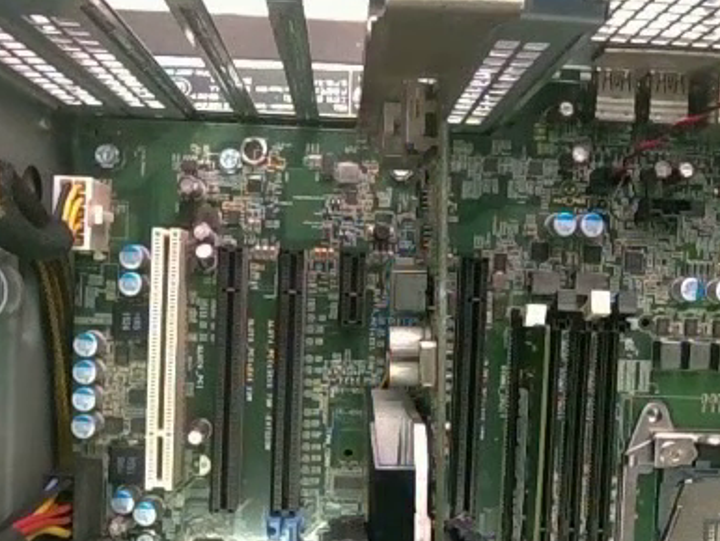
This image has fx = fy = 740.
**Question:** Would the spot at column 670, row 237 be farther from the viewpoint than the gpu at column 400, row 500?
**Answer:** Yes

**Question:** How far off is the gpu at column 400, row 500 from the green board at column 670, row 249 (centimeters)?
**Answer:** About 16.8 centimeters apart.

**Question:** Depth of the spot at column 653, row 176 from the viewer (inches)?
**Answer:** Roughly 9.7 inches.

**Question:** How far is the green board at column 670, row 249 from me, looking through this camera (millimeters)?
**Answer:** Roughly 256 millimeters.

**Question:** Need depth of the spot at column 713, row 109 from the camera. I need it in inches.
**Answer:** I'd estimate 8.8 inches.

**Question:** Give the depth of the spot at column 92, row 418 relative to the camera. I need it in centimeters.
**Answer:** About 24.3 centimeters.

